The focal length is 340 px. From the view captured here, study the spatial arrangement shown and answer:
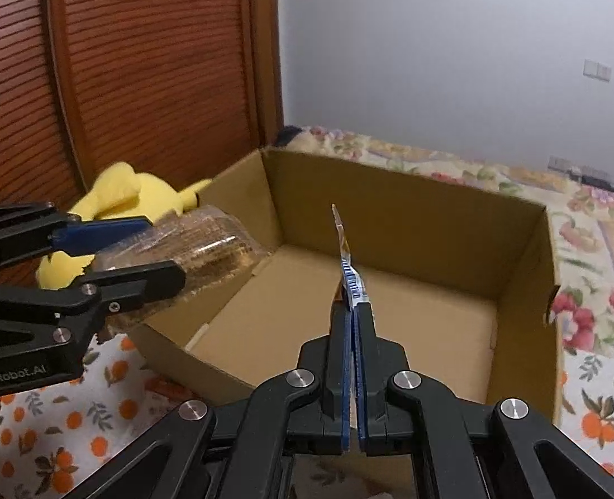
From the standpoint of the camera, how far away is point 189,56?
0.880m

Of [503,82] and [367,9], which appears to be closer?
[503,82]

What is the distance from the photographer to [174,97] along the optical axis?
0.893 meters

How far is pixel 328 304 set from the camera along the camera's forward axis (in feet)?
1.153

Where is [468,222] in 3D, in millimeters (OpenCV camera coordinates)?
(151, -24, 298)

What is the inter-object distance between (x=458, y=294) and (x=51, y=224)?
1.185 ft

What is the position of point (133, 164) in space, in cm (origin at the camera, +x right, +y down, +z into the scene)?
(-48.7, -22.2, 84.7)

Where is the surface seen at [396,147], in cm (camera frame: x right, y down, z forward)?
(35.1, -40.4, 128.9)

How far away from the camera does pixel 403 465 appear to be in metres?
0.145

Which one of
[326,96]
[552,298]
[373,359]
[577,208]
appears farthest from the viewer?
[326,96]

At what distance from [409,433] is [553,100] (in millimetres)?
2009

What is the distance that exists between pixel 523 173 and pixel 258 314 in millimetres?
1182

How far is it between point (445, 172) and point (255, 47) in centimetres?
82.6

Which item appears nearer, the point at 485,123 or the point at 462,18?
the point at 462,18

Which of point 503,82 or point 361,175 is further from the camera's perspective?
point 503,82

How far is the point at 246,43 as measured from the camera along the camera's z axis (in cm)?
104.6

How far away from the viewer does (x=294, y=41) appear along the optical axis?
1.934 metres

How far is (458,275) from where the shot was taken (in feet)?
1.100

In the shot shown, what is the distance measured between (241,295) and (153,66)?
775 millimetres

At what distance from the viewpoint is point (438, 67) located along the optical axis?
1.611m

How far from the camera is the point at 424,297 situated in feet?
1.133

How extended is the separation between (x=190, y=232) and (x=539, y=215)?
280 mm

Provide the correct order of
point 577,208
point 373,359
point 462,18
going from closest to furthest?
point 373,359 → point 577,208 → point 462,18
